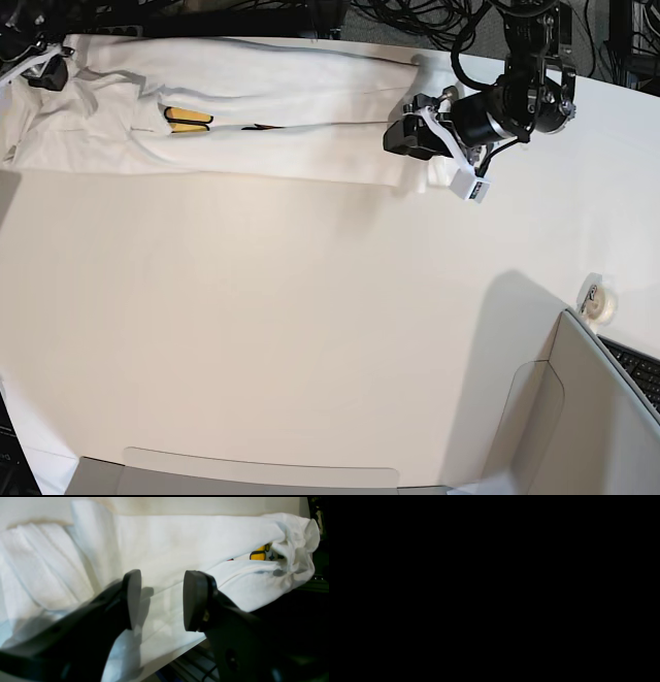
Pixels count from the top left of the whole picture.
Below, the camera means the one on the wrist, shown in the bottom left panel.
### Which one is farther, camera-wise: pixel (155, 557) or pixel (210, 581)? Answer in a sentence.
Pixel (155, 557) is further away.

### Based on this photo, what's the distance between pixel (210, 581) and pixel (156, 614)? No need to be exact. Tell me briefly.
Approximately 5 inches.

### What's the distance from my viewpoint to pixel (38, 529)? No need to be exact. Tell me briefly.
Depth: 5 inches.

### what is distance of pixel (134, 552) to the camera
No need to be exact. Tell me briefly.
Approximately 6 inches.

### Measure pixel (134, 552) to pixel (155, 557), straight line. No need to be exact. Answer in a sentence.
My estimate is 1 inch.

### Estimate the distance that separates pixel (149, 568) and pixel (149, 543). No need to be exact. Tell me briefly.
roughly 1 inch

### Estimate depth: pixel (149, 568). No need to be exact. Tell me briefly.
Approximately 7 inches.

